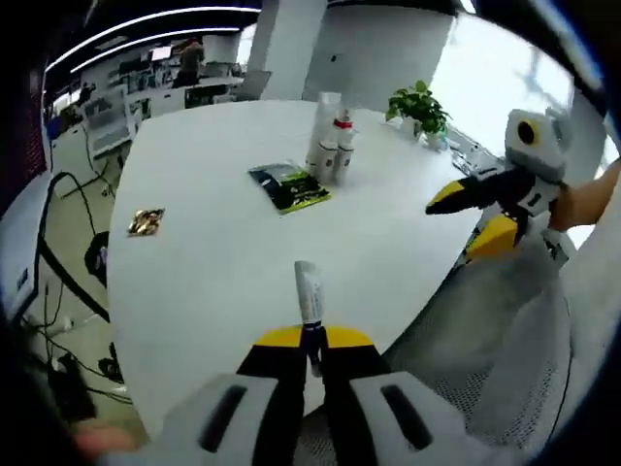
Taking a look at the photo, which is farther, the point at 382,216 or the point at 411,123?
the point at 411,123

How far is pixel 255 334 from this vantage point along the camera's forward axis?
0.653ft

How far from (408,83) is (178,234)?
290.5 cm

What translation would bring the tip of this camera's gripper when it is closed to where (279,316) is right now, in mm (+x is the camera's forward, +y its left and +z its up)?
(96, 37, -46)

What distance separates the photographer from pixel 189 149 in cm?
44.1

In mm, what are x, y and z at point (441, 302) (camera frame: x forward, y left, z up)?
(280, -212, -115)

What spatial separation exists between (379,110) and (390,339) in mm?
2967

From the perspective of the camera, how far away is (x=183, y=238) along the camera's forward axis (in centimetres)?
26.1

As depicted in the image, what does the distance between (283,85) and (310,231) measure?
2.916 m

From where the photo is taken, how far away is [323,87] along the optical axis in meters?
2.851

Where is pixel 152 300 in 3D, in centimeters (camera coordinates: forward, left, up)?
(18.6, 20.1, -8.4)

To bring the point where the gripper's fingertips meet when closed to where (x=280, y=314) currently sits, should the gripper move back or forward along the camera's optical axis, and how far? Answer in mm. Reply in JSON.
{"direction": "forward", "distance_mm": 98}

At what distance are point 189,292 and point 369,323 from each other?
0.743ft

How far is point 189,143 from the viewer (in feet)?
1.544

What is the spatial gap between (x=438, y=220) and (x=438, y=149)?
3.034ft

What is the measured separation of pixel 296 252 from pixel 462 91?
8.910 ft

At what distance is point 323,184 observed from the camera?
420 mm

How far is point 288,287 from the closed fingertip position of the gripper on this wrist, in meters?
0.129

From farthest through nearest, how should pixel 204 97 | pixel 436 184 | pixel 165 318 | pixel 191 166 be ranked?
pixel 204 97
pixel 436 184
pixel 191 166
pixel 165 318

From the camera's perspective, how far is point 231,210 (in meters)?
0.320

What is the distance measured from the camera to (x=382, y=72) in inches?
81.02

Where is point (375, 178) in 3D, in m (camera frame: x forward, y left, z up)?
(0.507, -0.160, 0.145)

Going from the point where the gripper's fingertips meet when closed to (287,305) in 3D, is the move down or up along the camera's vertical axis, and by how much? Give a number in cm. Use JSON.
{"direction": "down", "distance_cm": 3.5}

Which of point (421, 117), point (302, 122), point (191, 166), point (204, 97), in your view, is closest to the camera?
point (191, 166)

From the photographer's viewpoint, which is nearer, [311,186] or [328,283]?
[328,283]

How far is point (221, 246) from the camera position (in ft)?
0.881

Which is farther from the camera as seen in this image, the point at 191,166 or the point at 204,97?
the point at 204,97
